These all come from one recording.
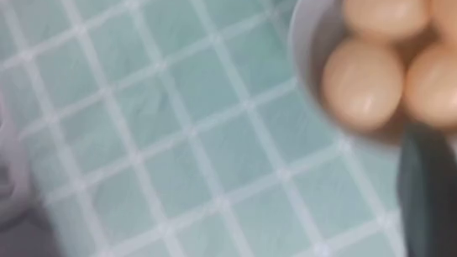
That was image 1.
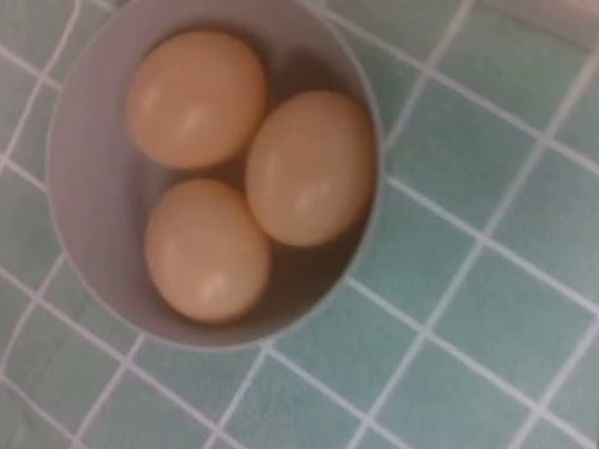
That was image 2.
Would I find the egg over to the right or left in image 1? right
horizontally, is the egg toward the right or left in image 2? left
